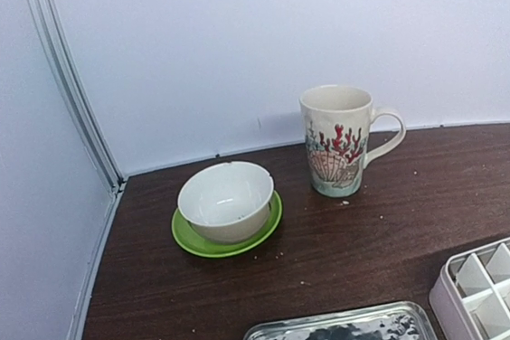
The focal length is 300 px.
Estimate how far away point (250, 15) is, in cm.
41.7
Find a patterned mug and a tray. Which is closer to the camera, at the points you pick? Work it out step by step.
Patterned mug: at (339, 115), depth ≈ 33.2 cm
Tray: at (497, 295), depth ≈ 23.1 cm
Compare the depths: 23.1 < 33.2
Closer to the camera: tray
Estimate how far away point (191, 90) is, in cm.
48.5
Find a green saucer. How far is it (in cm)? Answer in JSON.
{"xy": [188, 239], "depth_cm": 37.8}
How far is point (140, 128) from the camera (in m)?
0.512
